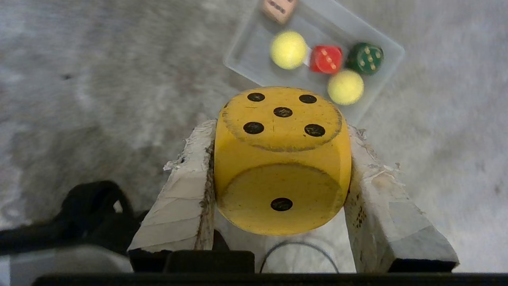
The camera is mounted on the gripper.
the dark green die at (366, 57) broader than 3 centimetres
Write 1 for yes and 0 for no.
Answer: 1
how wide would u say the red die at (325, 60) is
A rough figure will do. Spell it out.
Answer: six centimetres
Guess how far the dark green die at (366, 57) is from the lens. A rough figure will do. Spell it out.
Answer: forty-six centimetres
